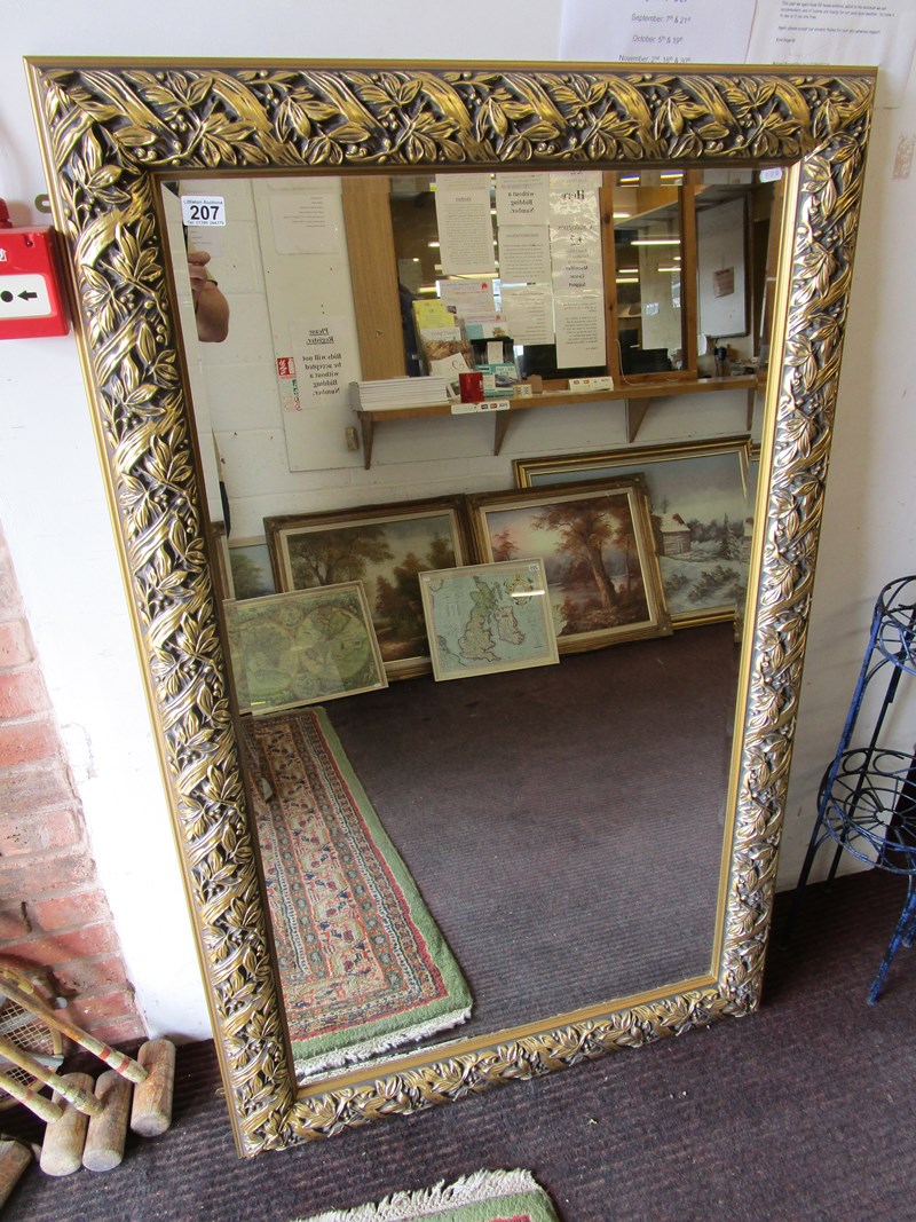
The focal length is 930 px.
I'm about to grab the ornate gilt frame at x=167, y=497. How wide is it (cm)? Tell me briefly. Something like 78.0 centimetres.
how long is the thing, the ornate gilt frame at x=167, y=497
Measure in cm. Tell me briefly. About 113.0 centimetres.
